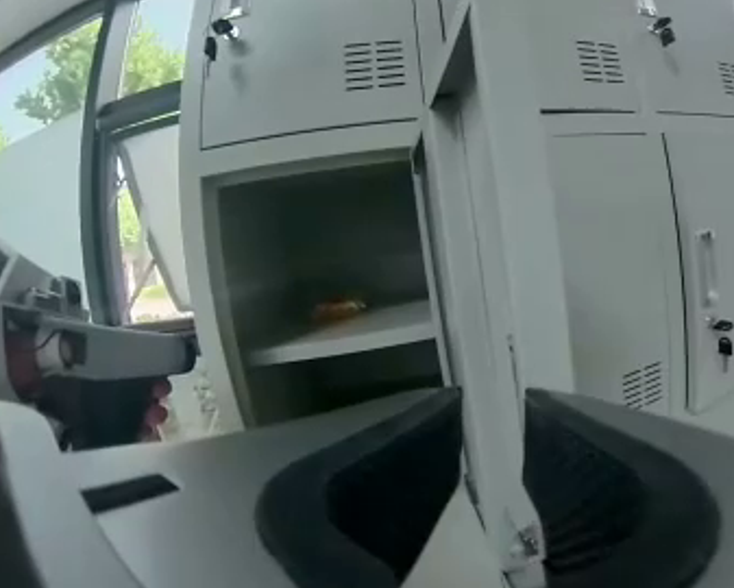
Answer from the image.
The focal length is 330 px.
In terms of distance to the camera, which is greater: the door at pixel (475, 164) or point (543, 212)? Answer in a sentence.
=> For the door at pixel (475, 164) versus point (543, 212), the deeper object is the door at pixel (475, 164).
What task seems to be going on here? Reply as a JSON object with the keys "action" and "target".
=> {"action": "gripping or moving", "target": "open cabinet door"}
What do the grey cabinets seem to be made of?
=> Painted metal
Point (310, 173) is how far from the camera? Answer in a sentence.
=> The camera sees point (310, 173) at a depth of 37.9 cm.
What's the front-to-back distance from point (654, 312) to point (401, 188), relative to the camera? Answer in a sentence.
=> Depth-wise, point (401, 188) exceeds point (654, 312) by 39.7 cm.
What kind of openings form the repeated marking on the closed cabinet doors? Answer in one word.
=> Slits
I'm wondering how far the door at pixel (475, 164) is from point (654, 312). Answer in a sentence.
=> The distance separating point (654, 312) and the door at pixel (475, 164) is roughly 35.2 cm.
